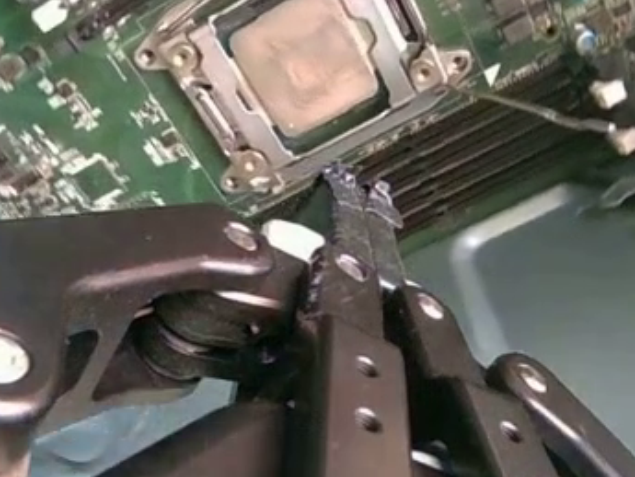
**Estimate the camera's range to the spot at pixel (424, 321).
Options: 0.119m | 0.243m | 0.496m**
0.119m

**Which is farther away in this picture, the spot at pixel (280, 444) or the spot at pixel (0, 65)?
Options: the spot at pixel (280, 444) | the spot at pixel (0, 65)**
the spot at pixel (0, 65)

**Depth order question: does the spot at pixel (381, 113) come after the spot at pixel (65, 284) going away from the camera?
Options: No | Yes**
Yes

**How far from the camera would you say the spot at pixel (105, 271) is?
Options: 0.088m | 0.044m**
0.088m

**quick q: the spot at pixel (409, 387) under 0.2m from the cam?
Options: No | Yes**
Yes

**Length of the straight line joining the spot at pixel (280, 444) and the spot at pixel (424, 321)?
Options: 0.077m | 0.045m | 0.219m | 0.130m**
0.045m

